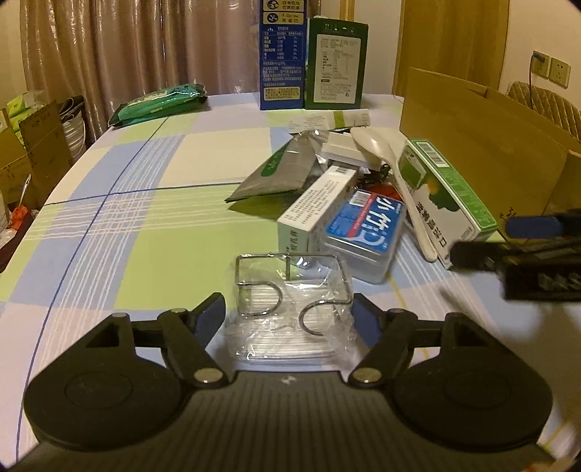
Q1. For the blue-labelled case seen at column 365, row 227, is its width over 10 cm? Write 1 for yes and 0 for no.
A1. 0

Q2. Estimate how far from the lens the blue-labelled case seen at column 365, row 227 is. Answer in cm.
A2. 20.0 cm

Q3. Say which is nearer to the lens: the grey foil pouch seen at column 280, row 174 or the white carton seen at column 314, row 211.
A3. the white carton

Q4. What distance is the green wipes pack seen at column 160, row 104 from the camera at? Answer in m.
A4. 0.483 m

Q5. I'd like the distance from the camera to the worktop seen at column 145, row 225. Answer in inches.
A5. 9.7 in

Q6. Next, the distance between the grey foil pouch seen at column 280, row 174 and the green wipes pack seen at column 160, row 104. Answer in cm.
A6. 41.2 cm

